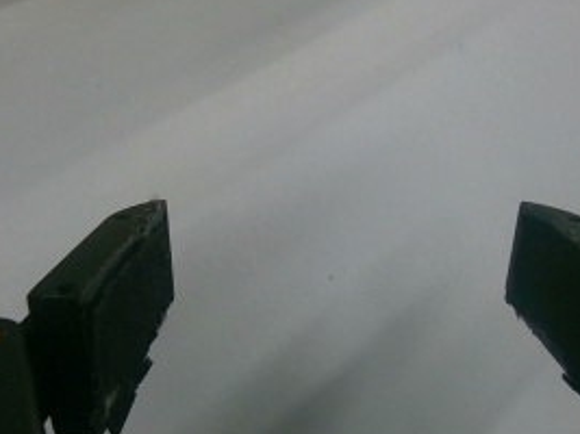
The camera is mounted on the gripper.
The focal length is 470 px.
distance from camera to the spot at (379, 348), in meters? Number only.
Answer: 0.148
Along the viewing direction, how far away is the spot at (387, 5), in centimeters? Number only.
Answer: 23.7
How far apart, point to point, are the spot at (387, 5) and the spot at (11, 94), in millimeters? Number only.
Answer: 181
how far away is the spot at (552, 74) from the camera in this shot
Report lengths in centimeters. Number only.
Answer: 21.5
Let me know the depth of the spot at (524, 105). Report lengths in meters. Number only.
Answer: 0.204
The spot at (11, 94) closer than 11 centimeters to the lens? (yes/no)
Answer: no
